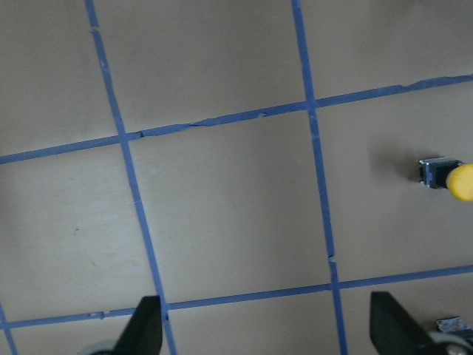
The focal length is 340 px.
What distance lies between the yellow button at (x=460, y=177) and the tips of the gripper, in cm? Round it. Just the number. 29
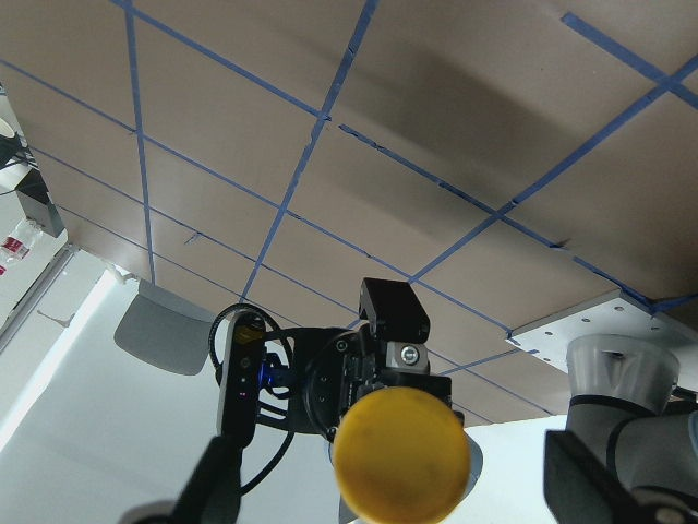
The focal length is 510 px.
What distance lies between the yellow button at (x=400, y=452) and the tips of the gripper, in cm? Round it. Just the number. 9
